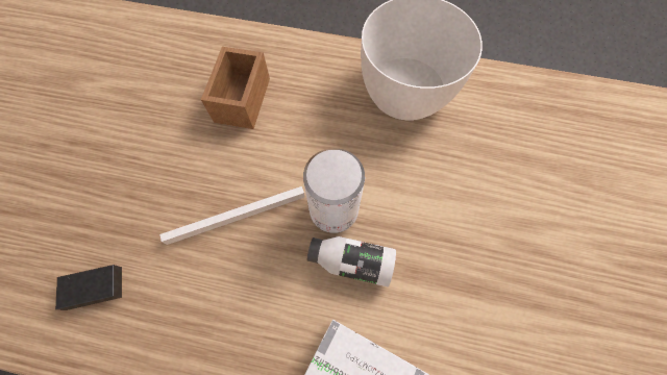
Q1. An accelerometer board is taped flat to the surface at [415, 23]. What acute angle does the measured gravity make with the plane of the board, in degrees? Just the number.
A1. 7

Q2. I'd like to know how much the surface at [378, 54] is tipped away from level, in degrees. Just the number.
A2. 70

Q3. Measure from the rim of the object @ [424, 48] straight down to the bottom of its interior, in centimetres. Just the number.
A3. 10.1

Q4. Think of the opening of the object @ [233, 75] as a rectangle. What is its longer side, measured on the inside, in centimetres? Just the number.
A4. 7.9

